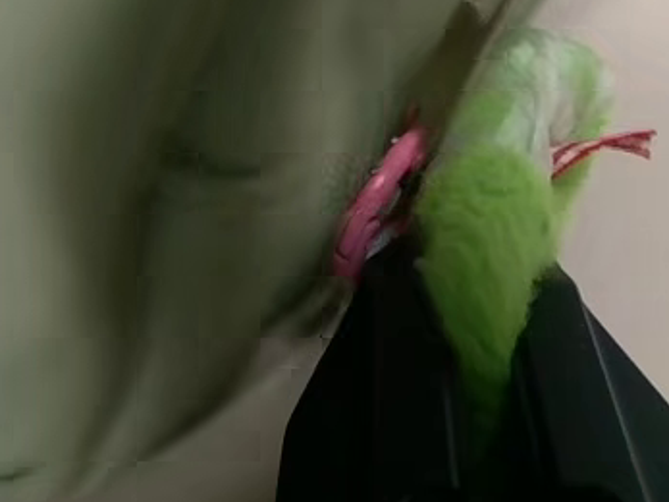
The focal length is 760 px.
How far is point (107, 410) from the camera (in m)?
0.077
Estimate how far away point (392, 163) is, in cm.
8.1
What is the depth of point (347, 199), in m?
0.082
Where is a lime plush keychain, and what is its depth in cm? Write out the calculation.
Position in the image: (504, 203)
Edge pixels: (420, 183), (555, 258)
Size in the image = √((555 - 420)² + (258 - 183)²) = 154 px
Real size ≈ 1.5 cm
Depth = focal length · real size / size in the image = 760 · 1.5 / 154 = 7.4 cm
